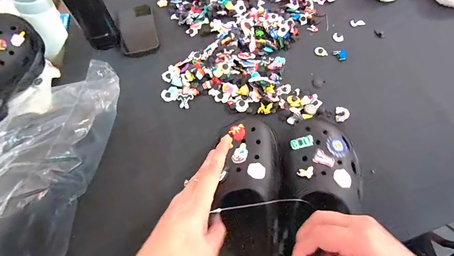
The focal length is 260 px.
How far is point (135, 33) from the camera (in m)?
0.612
